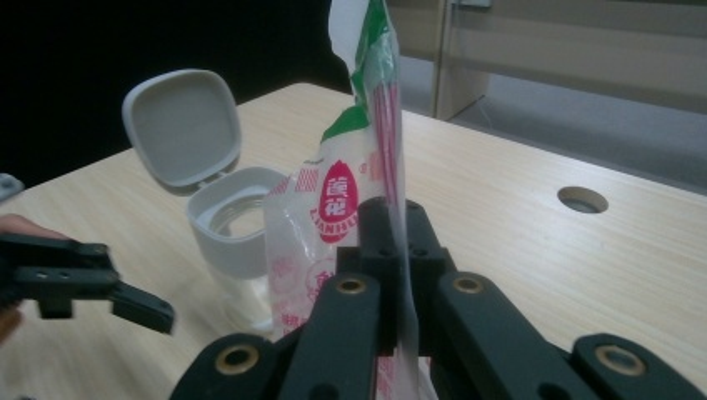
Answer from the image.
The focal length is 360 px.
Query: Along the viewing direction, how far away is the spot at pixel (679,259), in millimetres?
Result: 321 millimetres
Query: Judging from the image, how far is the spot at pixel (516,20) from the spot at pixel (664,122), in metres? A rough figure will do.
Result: 0.93 metres
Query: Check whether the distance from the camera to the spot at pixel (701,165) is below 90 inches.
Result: yes
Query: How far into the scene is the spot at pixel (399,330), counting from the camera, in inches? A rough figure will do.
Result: 3 inches
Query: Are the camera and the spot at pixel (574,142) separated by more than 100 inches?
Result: no
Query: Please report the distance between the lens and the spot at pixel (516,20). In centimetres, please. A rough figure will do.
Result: 143 centimetres
